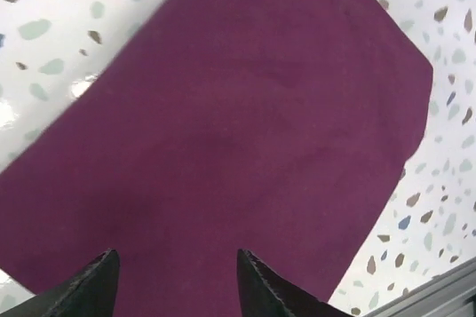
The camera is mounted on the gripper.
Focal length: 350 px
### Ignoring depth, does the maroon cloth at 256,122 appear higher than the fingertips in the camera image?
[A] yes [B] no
[A] yes

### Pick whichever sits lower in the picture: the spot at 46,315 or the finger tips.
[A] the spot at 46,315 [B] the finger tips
[A] the spot at 46,315

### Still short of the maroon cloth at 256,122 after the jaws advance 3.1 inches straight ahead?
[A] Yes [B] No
[A] Yes

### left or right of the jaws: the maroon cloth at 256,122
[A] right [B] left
[A] right

